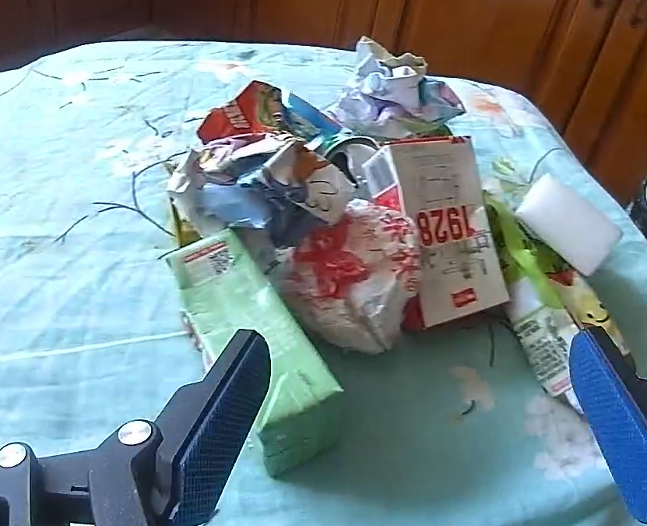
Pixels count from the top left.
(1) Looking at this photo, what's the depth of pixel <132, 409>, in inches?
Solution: 7.7 in
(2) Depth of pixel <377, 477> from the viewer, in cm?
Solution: 18.6 cm
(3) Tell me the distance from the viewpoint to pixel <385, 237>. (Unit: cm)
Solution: 19.9 cm
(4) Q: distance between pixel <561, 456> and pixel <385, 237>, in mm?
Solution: 131 mm
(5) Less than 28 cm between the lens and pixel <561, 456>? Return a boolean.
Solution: True
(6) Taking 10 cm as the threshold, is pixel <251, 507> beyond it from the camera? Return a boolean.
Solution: True
